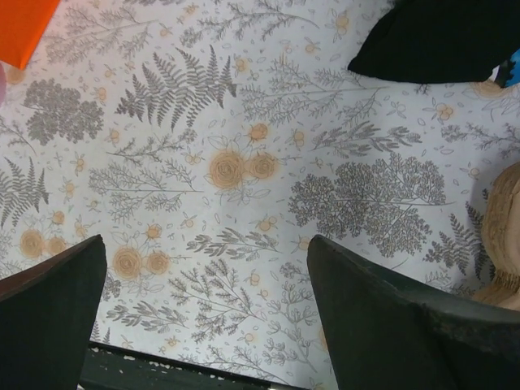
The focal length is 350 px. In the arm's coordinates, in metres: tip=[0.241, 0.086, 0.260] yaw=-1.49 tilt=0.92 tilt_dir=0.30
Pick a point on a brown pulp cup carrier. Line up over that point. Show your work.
Brown pulp cup carrier: at (517, 215)
Where the gripper would land: (270, 218)
Offset right in the picture ≈ 0.198 m
Offset up in the picture ≈ 0.007 m
Picture right, in the arm's axes = (cos(yaw), sin(yaw)) = (cos(-1.49), sin(-1.49)) = (0.081, -0.997)
Picture up, in the arm's axes = (-sin(yaw), cos(yaw)) = (0.997, 0.081)
Move = offset right · picture right + offset up · picture up = 0.198 · (0.081, -0.997) + 0.007 · (0.997, 0.081) = (0.023, -0.197) m
Goal = tip + move = (0.241, 0.086) + (0.023, -0.197) = (0.264, -0.111) m
Distance to move = √(0.023² + (-0.197)²) = 0.198 m
Lined up to begin with (within 0.02 m)? 0.198 ≥ 0.02, so no
